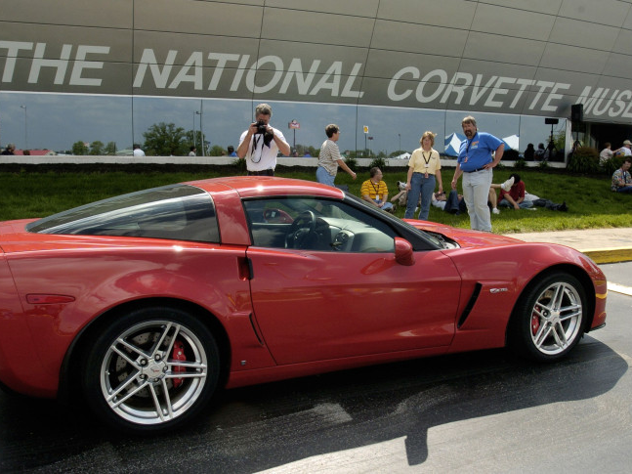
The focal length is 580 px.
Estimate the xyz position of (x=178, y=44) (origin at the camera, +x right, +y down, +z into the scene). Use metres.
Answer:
(-3.67, -5.13, 15.33)

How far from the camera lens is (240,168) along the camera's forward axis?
15303mm

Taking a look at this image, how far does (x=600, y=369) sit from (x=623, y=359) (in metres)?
0.33

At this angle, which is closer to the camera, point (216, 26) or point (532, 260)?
point (532, 260)

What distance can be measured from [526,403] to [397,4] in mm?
15937

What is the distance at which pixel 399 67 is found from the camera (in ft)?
59.6

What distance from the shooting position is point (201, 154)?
53.4 ft

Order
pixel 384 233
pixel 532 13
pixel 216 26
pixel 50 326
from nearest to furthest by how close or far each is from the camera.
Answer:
1. pixel 50 326
2. pixel 384 233
3. pixel 216 26
4. pixel 532 13

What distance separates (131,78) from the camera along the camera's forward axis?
15.4 meters

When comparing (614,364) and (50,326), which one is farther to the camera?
(614,364)

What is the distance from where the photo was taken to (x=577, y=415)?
10.2ft

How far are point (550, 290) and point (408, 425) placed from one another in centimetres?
148

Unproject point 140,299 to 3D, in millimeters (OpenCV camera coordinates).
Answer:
(-830, 295, 2712)

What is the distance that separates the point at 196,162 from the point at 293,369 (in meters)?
13.6

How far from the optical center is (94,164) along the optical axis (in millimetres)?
14518

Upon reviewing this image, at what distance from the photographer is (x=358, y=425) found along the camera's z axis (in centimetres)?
295

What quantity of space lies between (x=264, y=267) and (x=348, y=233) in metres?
0.64

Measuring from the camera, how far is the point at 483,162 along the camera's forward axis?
776 cm

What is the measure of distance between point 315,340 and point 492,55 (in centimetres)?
1869

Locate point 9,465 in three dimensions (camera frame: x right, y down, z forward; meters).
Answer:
(-1.34, 1.00, 2.51)

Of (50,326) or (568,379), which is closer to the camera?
(50,326)

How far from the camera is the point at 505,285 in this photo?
11.7ft

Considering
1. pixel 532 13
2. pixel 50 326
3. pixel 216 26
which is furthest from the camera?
pixel 532 13
